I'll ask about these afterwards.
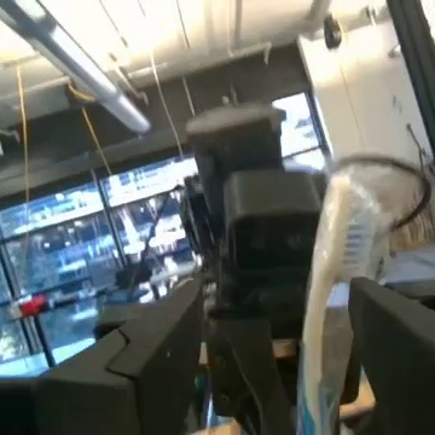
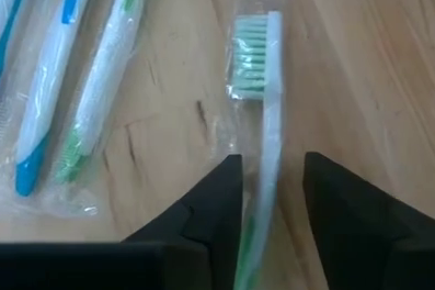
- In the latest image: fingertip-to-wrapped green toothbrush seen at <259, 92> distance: 1in
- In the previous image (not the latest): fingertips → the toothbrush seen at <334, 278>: 1in
